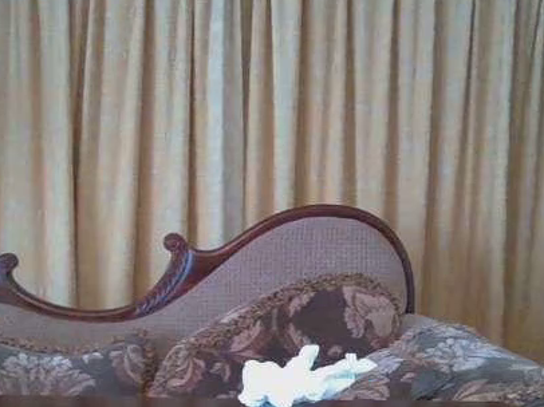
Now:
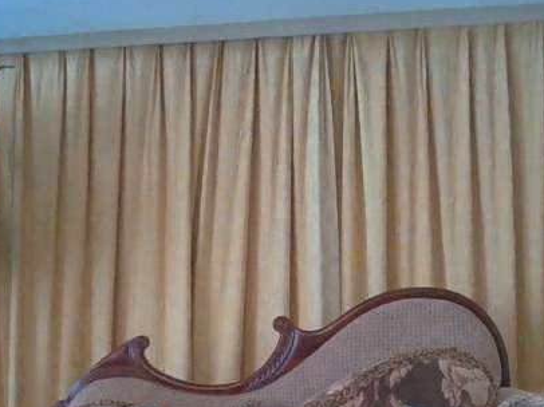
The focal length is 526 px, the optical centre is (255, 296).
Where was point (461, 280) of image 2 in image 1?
[372, 197]
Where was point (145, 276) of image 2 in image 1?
[18, 181]
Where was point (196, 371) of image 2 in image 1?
[81, 293]
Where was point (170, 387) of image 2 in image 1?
[44, 313]
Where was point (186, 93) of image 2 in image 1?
out of view
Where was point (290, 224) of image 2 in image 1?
[188, 125]
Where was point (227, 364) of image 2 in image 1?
[116, 286]
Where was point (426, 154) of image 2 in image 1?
[344, 53]
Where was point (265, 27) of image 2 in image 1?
out of view
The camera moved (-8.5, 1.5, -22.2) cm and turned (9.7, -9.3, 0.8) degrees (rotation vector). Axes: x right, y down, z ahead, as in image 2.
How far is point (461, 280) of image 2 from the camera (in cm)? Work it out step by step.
Same point in image 1: (372, 197)
Lens distortion: small
Corrected for the turn = (372, 197) rotated by (-9.7, 9.3, -0.8) degrees = (462, 282)
Disparity in y = 282 - 280 = 2 px, too small to triangulate
Depth ≈ 245.4 cm
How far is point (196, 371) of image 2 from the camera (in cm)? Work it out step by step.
Same point in image 1: (81, 293)
Lens distortion: small
Corrected for the turn = (81, 293) rotated by (-9.7, 9.3, -0.8) degrees = (171, 383)
Disparity in x = 171 - 196 = -25 px
Pixels from centre = 171 - 255 = -84 px
Depth = (focal length · move right - pixels from centre · move ahead) / disparity = (526 · (-8.5) - (-84) · (-22.2)) / (-25) = (-4471 - 1864.8) / (-25) = -6335.8 / (-25) = 253.4 cm
